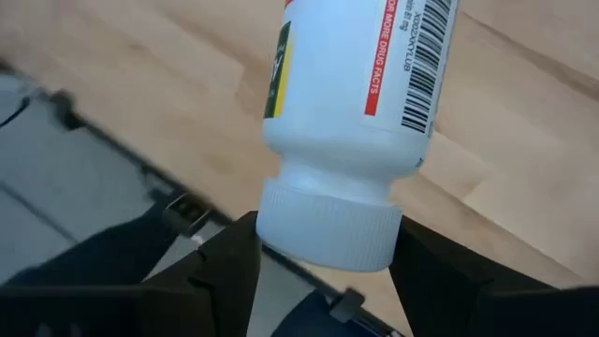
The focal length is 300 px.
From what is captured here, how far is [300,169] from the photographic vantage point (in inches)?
3.43

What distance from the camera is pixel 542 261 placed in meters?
0.302

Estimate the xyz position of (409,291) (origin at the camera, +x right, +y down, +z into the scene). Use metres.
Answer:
(0.032, 0.034, 0.086)

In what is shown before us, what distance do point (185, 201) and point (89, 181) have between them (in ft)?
5.911

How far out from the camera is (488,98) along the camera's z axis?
26.6cm

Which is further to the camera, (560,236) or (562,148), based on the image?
(560,236)

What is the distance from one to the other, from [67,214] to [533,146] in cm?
253.0

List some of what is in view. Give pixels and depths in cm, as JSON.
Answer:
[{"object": "white medicine bottle", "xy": [360, 84], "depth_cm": 7.9}]

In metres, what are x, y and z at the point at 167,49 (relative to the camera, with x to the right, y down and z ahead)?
(-0.154, -0.144, 0.359)

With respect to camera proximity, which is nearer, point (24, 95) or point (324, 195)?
point (324, 195)

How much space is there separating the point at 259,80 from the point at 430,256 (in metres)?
0.295

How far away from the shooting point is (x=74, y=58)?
0.414m

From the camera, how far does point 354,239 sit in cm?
8.2

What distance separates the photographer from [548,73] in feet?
0.804

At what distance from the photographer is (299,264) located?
16.27 inches

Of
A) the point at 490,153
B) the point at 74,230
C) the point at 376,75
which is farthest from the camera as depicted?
the point at 74,230

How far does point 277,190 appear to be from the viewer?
8.8 cm

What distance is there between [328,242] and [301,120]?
34mm
